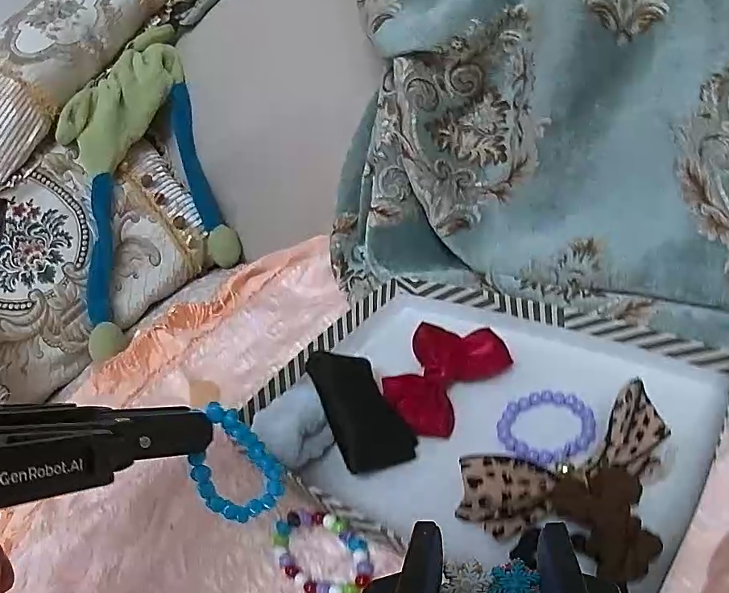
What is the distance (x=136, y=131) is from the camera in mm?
828

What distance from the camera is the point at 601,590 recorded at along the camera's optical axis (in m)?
0.074

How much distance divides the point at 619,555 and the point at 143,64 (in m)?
1.015

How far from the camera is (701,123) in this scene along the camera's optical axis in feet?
1.060

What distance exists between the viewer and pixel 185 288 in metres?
0.844

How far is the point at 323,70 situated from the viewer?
622mm

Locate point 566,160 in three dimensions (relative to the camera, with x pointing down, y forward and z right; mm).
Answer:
(-129, 411, 172)

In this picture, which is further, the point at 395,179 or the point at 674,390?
the point at 395,179

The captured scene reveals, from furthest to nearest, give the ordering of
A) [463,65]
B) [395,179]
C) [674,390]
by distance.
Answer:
1. [395,179]
2. [463,65]
3. [674,390]

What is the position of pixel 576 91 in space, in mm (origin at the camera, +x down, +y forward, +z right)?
(-187, 379, 168)

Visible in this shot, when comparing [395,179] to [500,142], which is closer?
[500,142]

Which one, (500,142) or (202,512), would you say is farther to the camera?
(500,142)

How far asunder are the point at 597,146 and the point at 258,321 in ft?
1.316

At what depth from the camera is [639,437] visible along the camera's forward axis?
0.263 meters

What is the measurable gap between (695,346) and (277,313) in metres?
0.440

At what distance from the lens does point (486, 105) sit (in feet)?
1.574

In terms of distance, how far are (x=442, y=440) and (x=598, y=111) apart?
0.309 metres

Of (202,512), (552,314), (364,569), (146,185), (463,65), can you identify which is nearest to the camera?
(364,569)

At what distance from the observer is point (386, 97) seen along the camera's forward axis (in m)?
0.510

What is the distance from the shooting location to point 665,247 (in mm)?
354

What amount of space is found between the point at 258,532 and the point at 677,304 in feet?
1.222

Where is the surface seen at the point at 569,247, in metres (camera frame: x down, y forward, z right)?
(-0.050, 0.424, 0.182)

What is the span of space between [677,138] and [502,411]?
27.2 cm
